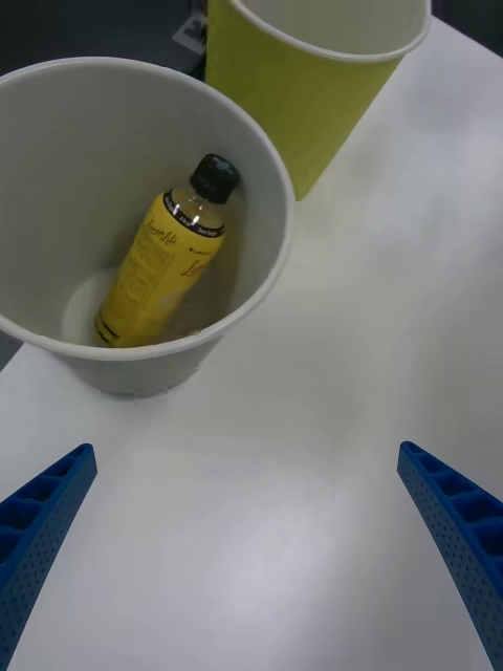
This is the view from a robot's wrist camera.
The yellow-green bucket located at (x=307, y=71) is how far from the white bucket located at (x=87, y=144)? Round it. 19 cm
